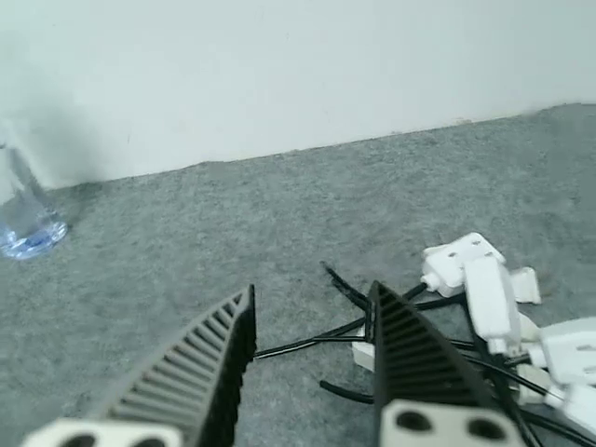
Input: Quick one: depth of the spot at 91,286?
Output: 371mm from the camera.
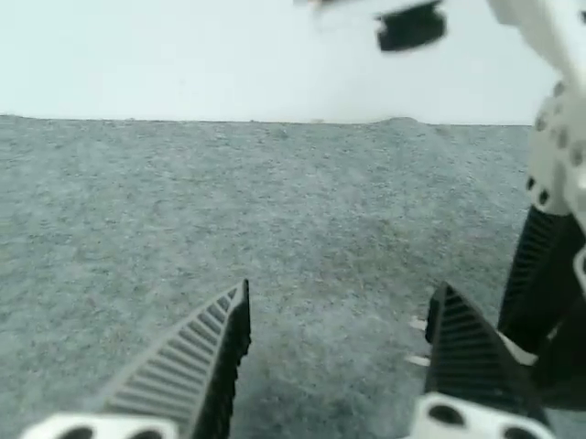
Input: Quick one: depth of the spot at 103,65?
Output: 365mm from the camera.
